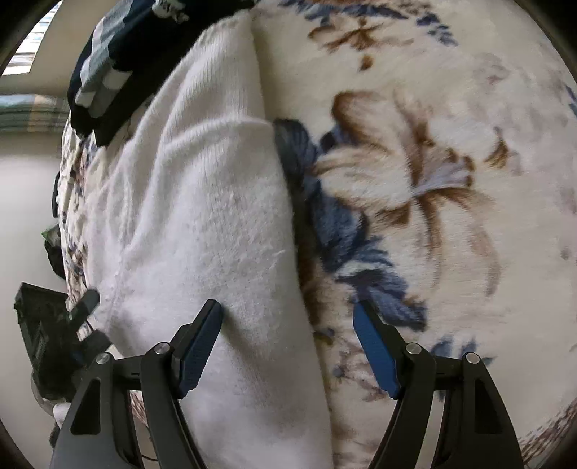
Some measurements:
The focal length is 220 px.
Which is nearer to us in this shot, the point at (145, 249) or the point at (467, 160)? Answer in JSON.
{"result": "point at (467, 160)"}

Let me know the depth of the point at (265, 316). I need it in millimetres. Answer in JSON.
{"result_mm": 124}

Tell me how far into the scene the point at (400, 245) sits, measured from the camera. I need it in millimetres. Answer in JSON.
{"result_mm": 137}

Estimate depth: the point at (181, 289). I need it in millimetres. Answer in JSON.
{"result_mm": 137}

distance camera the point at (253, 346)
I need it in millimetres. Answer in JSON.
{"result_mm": 124}

